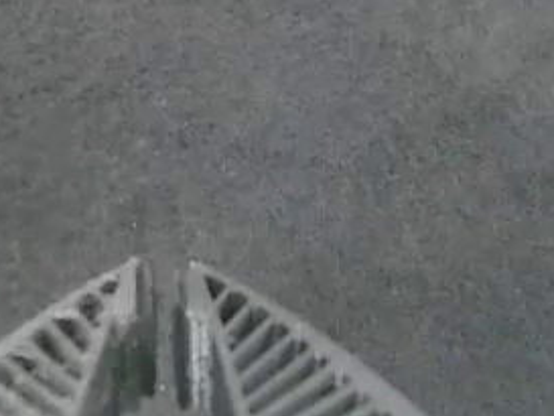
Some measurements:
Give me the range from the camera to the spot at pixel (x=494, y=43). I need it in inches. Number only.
9.0
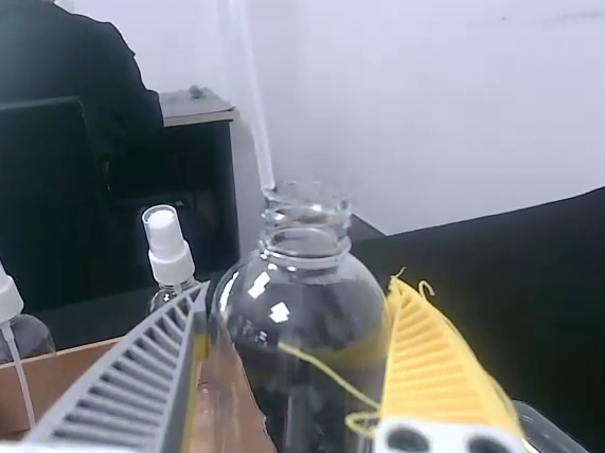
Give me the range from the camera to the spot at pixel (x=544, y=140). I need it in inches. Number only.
28.8
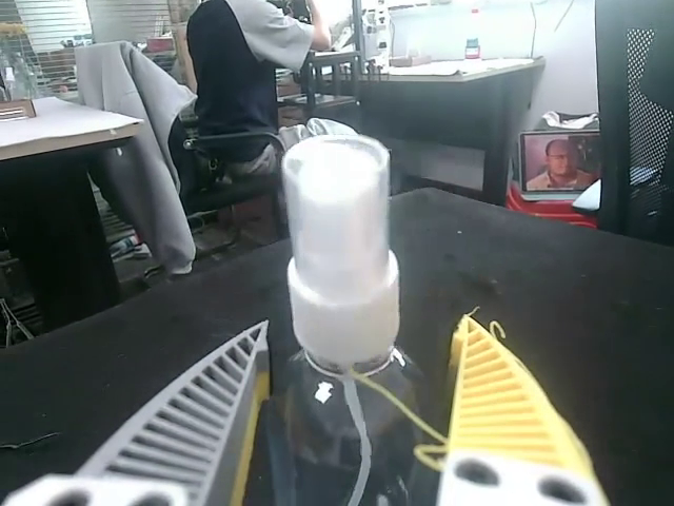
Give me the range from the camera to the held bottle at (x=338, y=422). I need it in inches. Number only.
4.2
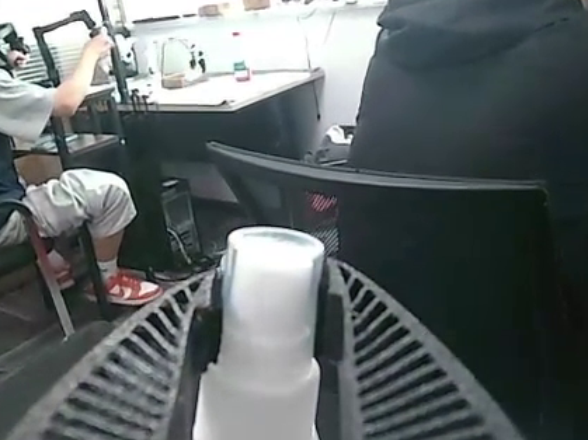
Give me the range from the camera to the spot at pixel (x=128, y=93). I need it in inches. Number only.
84.5
